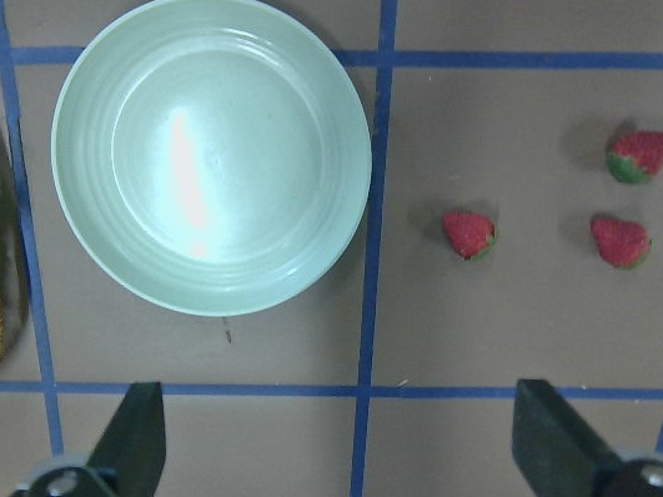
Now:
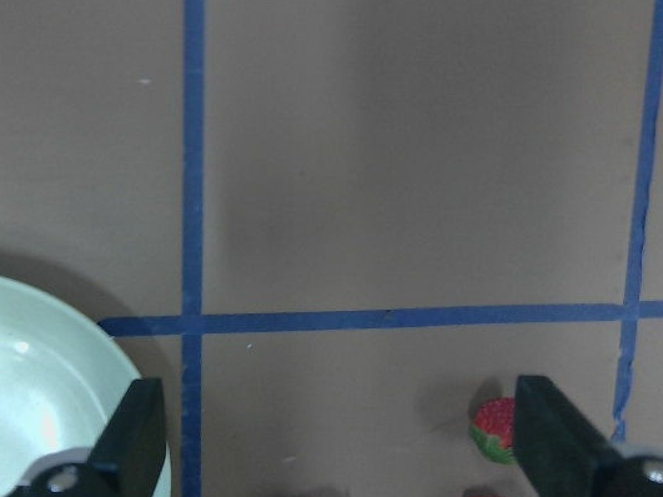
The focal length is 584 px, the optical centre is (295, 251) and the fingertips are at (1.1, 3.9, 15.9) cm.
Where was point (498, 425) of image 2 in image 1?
[634, 149]
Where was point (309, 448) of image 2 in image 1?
[470, 169]
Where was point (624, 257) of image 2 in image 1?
out of view
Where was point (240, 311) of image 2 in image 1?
[424, 48]
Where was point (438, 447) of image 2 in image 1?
[576, 175]
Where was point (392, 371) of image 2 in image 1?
[545, 107]
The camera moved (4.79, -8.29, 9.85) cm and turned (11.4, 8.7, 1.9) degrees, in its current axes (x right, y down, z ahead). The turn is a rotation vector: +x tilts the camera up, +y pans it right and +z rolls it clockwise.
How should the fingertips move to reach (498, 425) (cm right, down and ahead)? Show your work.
In image 1: (634, 149)
Lens distortion: small
Corrected for the turn = (634, 149) rotated by (-11.4, -8.7, -1.9) degrees = (519, 261)
Disparity in y = 261 − 425 = -164 px
Pixels from centre = 261 − 251 = 10 px
Depth = (focal length × move down − pixels from centre × move ahead) ÷ disparity = (584 × (-8.29) − 10 × 9.85) ÷ (-164) = (-4841.36 − 98.5) ÷ (-164) = -4939.86 ÷ (-164) = 30.1 cm
Right of the camera = (x − centre x) × depth ÷ focal length = (498 − 295) × 30.1 ÷ 584 = 10.5 cm
Down from the camera = (y − centre y) × depth ÷ focal length = (425 − 251) × 30.1 ÷ 584 = 9.0 cm
Offset = (right, down, depth) − fingertips = (10.5, 9.0, 30.1) − (1.1, 3.9, 15.9) = (9.4, 5.1, 14.2) cm
Between the fingers? no
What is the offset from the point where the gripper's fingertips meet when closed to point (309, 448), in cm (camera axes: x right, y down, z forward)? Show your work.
In image 1: (470, 169)
Lens distortion: small
Corrected for the turn = (470, 169) rotated by (-11.4, -8.7, -1.9) degrees = (375, 283)
Disparity in y = 283 − 448 = -165 px
Pixels from centre = 283 − 251 = 32 px
Depth = (focal length × move down − pixels from centre × move ahead) ÷ disparity = (584 × (-8.29) − 32 × 9.85) ÷ (-165) = (-4841.36 − 315.2) ÷ (-165) = -5156.56 ÷ (-165) = 31.3 cm
Right of the camera = (x − centre x) × depth ÷ focal length = (309 − 295) × 31.3 ÷ 584 = 0.8 cm
Down from the camera = (y − centre y) × depth ÷ focal length = (448 − 251) × 31.3 ÷ 584 = 10.6 cm
Offset = (right, down, depth) − fingertips = (0.8, 10.6, 31.3) − (1.1, 3.9, 15.9) = (-0.3, 6.7, 15.4) cm
Between the fingers? no
